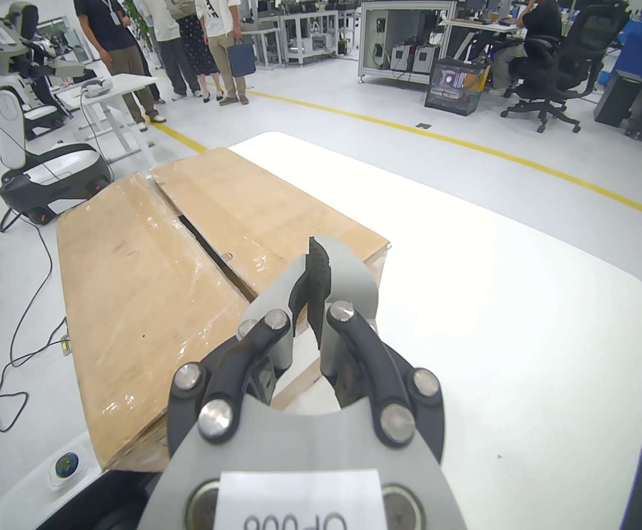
What's the depth of the spot at pixel (318, 16) in this frame? Tell me briefly. Roughly 3.80 metres.
What's the depth of the spot at pixel (166, 300) in this frame? Tell me briefly. Roughly 0.18 metres.
What's the depth of the spot at pixel (509, 116) in this frame? Tell me briefly. Roughly 2.19 metres.
What's the depth of the spot at pixel (489, 248) in this frame? Tell me briefly. Roughly 0.40 metres.
What's the depth of the spot at pixel (331, 107) in this frame? Tell me briefly. Roughly 2.61 metres.
